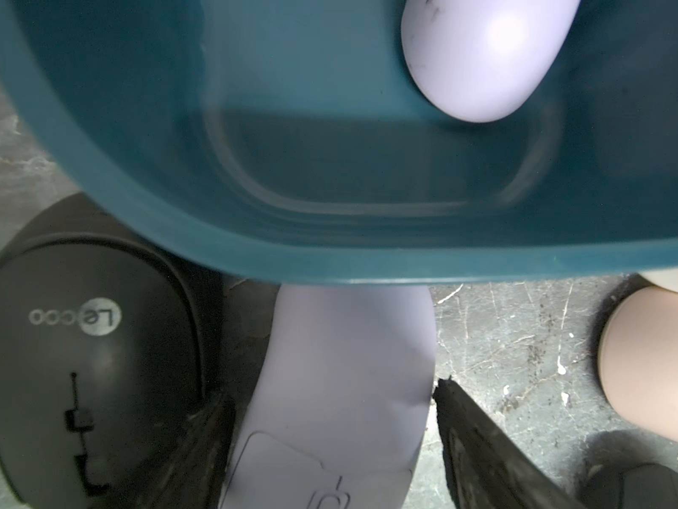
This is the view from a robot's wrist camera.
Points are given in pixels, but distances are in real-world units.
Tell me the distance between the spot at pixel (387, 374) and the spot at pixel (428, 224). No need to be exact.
It comes to 5 cm.
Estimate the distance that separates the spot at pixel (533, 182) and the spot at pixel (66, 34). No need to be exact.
14 cm
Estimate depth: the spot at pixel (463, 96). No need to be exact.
Estimated at 10 cm.
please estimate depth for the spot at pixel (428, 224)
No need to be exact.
The spot at pixel (428, 224) sits about 10 cm away.
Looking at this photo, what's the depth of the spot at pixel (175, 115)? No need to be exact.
Roughly 9 cm from the viewpoint.
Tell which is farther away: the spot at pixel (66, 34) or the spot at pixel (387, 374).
The spot at pixel (387, 374) is the farther one.
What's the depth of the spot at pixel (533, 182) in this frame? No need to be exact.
The depth is 11 cm.
